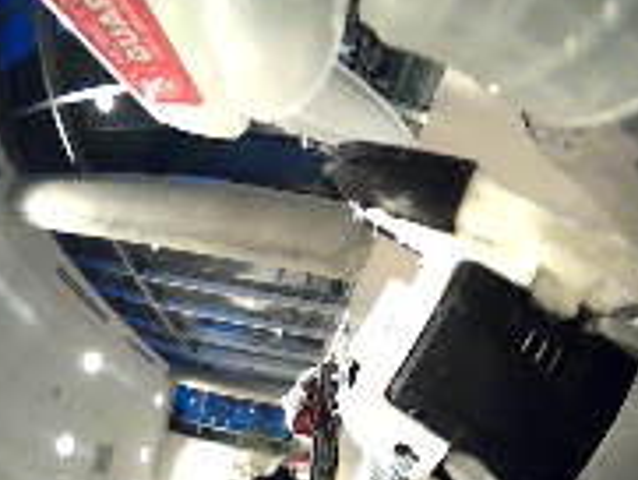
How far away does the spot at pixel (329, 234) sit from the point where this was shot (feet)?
6.1 feet.
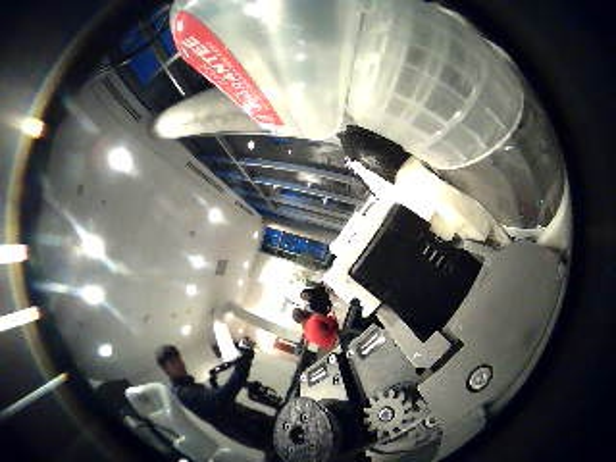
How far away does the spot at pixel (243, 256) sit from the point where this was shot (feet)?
18.2 feet.
